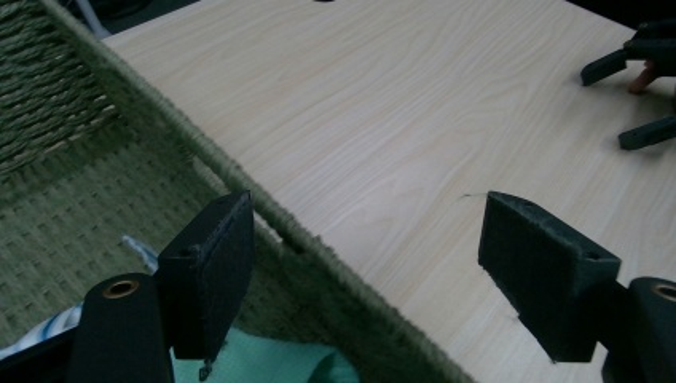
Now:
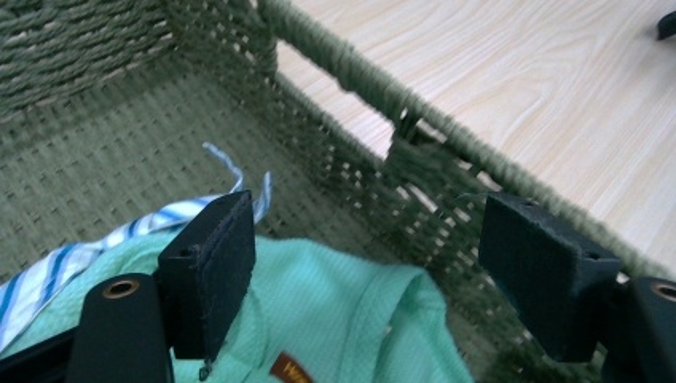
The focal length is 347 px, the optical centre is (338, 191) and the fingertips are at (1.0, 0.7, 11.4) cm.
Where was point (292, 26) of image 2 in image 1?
[188, 141]
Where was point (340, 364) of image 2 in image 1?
out of view
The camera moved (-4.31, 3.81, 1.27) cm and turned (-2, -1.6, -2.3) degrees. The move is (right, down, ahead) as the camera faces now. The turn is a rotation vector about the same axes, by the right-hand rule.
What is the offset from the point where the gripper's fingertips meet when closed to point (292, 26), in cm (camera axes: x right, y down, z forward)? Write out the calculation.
Same point in image 1: (188, 141)
Lens distortion: small
Without the rotation = (188, 141) rotated by (2, 1.6, 2.3) degrees = (201, 123)
Parallax in y = 123 - 26 = 97 px
Pixels from centre = 123 - 191 = -68 px
Depth = (focal length * move down - pixels from centre * move ahead) / parallax = (347 * 3.81 - (-68) * 1.27) / 97 = (1322.07 - (-86.36)) / 97 = 1408.43 / 97 = 14.5 cm
Right of the camera = (x - centre x) * depth / focal length = (292 - 338) * 14.5 / 347 = -1.9 cm
Down from the camera = (y - centre y) * depth / focal length = (26 - 191) * 14.5 / 347 = -6.9 cm
Offset = (right, down, depth) - fingertips = (-1.9, -6.9, 14.5) - (1.0, 0.7, 11.4) = (-2.9, -7.6, 3.1) cm
If I closed now, would that point be between the fingertips? no
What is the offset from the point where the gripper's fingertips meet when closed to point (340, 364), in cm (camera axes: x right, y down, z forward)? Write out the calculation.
Same point in image 1: out of view, so can't triangulate
Estimated depth ≈ 16.0 cm
Right of the camera = (x - centre x) * depth / focal length = (340 - 338) * 16.0 / 347 = 0.1 cm
Down from the camera = (y - centre y) * depth / focal length = (364 - 191) * 16.0 / 347 = 8.0 cm
Offset = (right, down, depth) - fingertips = (0.1, 8.0, 16.0) - (1.0, 0.7, 11.4) = (-0.9, 7.3, 4.6) cm
If I closed now, would that point be between the fingertips? no
